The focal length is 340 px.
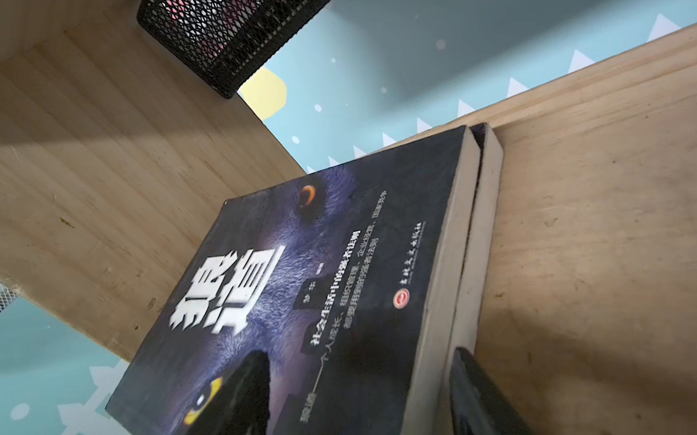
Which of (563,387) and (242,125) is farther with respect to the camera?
(242,125)

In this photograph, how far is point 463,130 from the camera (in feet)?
0.460

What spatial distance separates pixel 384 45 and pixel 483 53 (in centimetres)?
11.2

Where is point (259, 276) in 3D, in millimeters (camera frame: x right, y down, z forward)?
(-47, 28, 182)

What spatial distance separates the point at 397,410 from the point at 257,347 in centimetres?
7.7

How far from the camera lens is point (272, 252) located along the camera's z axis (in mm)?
187

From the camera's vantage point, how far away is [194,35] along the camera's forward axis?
24.5 cm

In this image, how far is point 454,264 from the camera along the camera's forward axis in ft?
0.382

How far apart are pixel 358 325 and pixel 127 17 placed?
0.904ft

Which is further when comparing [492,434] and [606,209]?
[606,209]

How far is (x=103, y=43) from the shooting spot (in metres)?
0.234

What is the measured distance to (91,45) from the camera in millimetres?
229

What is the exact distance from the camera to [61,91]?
216 millimetres

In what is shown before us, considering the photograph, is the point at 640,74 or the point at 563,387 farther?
the point at 640,74

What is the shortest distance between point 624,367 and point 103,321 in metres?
0.262

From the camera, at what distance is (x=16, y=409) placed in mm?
579

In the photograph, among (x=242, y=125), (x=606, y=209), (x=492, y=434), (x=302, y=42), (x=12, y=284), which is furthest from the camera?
(x=302, y=42)

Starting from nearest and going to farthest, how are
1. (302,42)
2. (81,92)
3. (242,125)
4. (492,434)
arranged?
(492,434) → (81,92) → (242,125) → (302,42)

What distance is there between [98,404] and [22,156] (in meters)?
0.616

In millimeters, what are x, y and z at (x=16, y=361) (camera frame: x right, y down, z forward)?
(-533, 213, 583)

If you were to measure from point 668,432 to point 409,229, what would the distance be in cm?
8.1

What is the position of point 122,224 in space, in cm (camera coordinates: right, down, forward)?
(-15.2, 0.3, 23.3)

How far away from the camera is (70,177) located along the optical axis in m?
0.216
